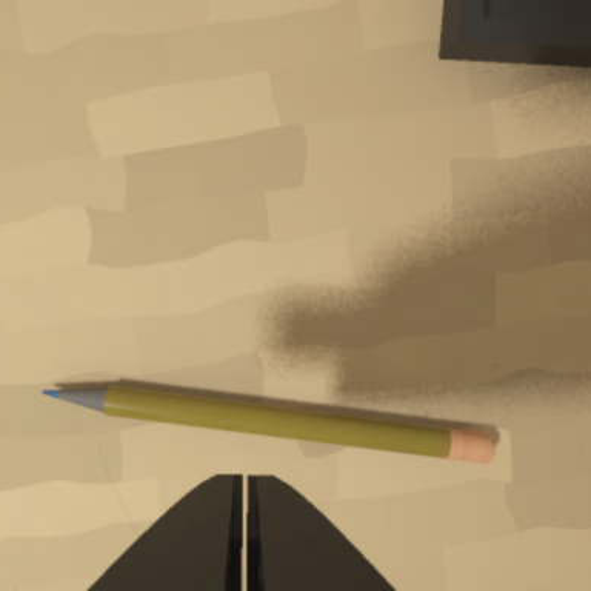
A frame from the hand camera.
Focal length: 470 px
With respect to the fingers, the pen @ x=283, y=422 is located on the right.
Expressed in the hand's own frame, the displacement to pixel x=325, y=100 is 2 cm right, 9 cm up and 5 cm forward.
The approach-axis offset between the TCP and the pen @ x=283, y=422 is 4 cm.
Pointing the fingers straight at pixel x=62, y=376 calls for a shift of 5 cm left and 1 cm up.
